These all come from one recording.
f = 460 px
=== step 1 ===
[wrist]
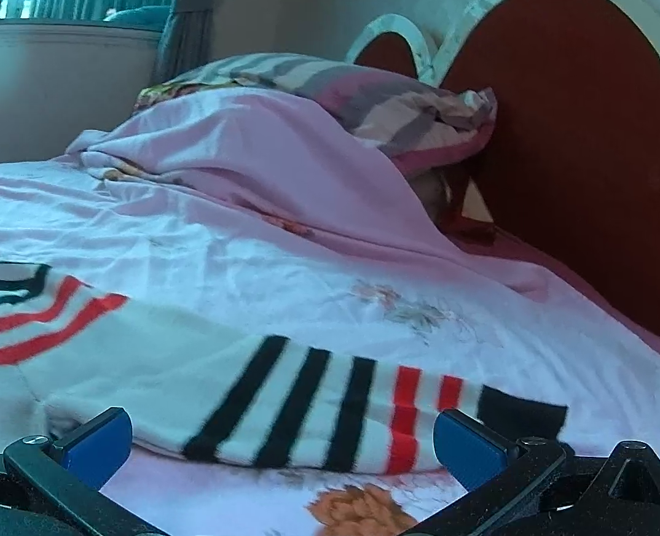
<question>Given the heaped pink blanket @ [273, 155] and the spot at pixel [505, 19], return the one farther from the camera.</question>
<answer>the spot at pixel [505, 19]</answer>
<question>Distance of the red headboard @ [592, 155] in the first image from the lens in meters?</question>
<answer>0.707 meters</answer>
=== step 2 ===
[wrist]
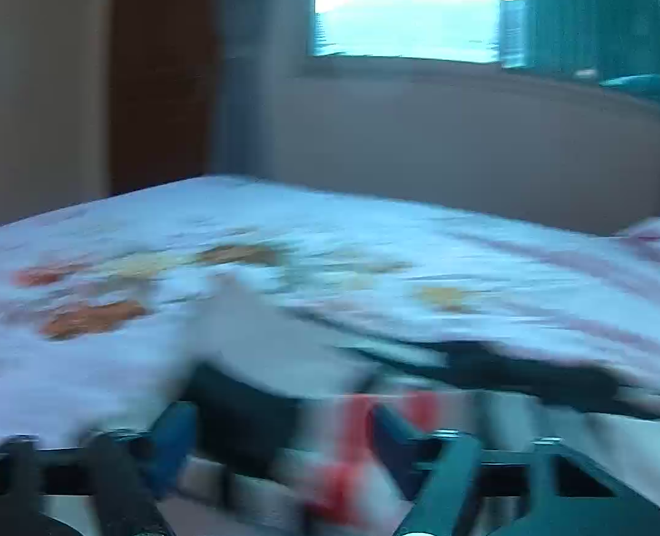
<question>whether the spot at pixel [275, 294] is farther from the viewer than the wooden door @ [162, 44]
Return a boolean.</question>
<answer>false</answer>
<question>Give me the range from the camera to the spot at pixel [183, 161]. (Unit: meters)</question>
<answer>2.054 meters</answer>
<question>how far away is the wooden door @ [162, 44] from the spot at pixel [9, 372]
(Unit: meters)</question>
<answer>2.147 meters</answer>
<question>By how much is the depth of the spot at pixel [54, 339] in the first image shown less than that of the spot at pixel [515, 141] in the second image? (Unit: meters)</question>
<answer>1.264 meters</answer>
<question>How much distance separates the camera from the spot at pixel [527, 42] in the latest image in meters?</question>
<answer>1.553 meters</answer>
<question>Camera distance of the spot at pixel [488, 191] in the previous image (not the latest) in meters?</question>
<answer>0.917 meters</answer>
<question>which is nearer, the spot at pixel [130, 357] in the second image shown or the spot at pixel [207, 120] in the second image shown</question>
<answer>the spot at pixel [130, 357] in the second image shown</answer>
